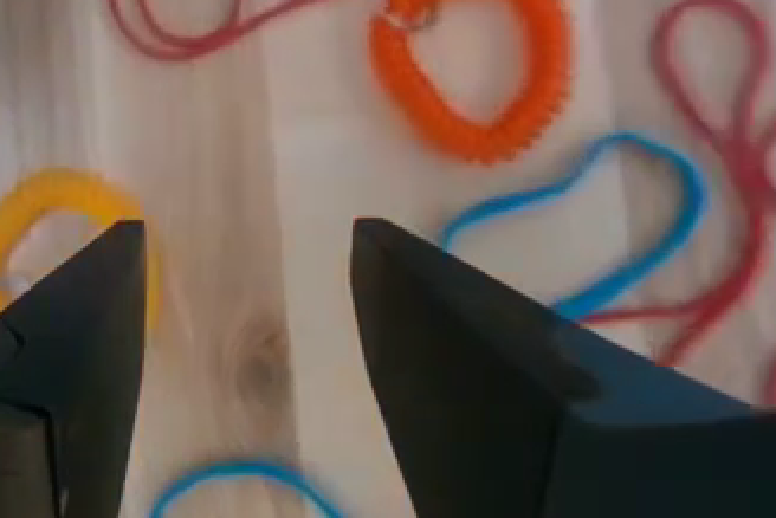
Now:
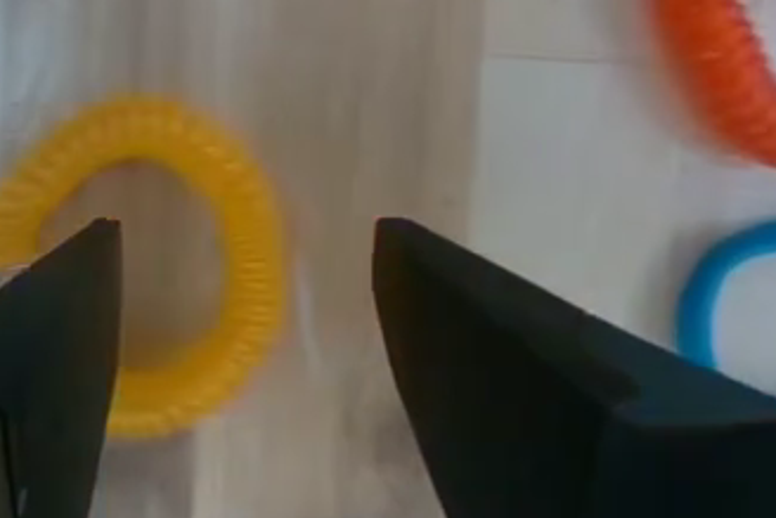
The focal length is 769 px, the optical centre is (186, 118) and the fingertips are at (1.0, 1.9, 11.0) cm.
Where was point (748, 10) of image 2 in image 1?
[424, 68]
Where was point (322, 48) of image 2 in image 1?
[167, 128]
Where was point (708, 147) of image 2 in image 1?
[430, 159]
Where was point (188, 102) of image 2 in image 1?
[86, 170]
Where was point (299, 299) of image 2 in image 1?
[173, 295]
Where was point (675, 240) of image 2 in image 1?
[423, 218]
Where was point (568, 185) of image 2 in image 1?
[342, 195]
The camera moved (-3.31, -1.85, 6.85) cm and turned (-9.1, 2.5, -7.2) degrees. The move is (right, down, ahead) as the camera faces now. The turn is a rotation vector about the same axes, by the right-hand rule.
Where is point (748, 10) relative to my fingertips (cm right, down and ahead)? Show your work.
Same point in image 1: (424, 68)
Lens distortion: small
Corrected for the turn = (424, 68) rotated by (9.1, -2.5, 7.2) degrees = (404, -26)
Shift in x = 404 - 748 = -344 px
Pixels from centre = 404 - 186 = 218 px
Depth = (focal length · move right - pixels from centre · move ahead) / shift = (769 · (-3.31) - 218 · 6.85) / (-344) = (-2545.39 - 1493.3) / (-344) = -4038.69 / (-344) = 11.7 cm
Right of the camera ≈ 8.7 cm
Down from the camera ≈ -1.7 cm
From the fingertips = (right, down, depth) - fingertips = (8.7, -1.7, 11.7) - (1.0, 1.9, 11.0) = (7.7, -3.6, 0.7) cm
Would the fingertips close on that exact spot? no
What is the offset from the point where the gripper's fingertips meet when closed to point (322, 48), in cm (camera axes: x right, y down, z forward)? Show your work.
Same point in image 1: (167, 128)
Lens distortion: small
Corrected for the turn = (167, 128) rotated by (9.1, -2.5, 7.2) degrees = (140, 1)
Shift in x = 140 - 322 = -182 px
Pixels from centre = 140 - 186 = -46 px
Depth = (focal length · move right - pixels from centre · move ahead) / shift = (769 · (-3.31) - (-46) · 6.85) / (-182) = (-2545.39 - (-315.1)) / (-182) = -2230.29 / (-182) = 12.3 cm
Right of the camera = (x - centre x) · depth / focal length = (322 - 186) · 12.3 / 769 = 2.2 cm
Down from the camera = (y - centre y) · depth / focal length = (48 - 118) · 12.3 / 769 = -1.1 cm
From the fingertips = (right, down, depth) - fingertips = (2.2, -1.1, 12.3) - (1.0, 1.9, 11.0) = (1.2, -3.0, 1.3) cm
Would the fingertips close on that exact spot? no
